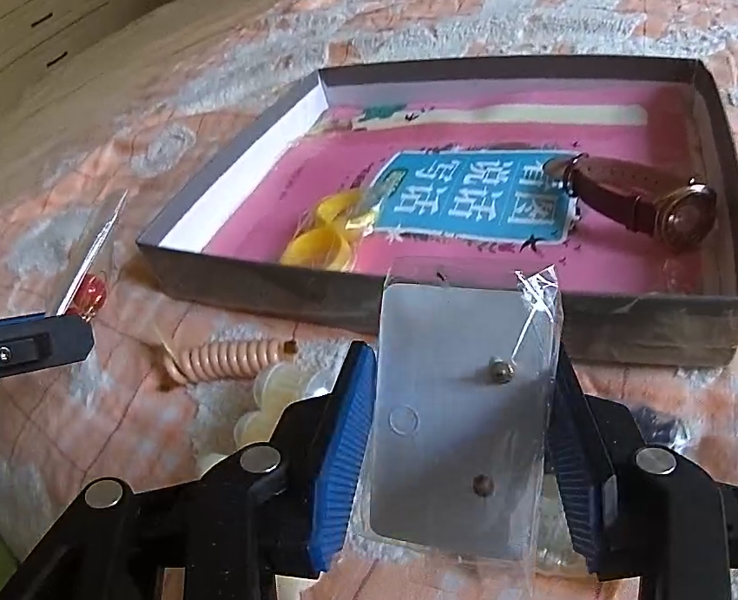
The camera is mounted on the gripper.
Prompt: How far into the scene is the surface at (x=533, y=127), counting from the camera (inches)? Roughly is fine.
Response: 13

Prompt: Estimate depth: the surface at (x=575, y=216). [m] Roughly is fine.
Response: 0.26

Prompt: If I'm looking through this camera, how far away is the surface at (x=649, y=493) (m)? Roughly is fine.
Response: 0.07

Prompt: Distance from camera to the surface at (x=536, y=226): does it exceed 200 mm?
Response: yep

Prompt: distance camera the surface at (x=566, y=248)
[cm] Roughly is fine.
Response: 24

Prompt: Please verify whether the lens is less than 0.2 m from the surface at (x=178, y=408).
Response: nope

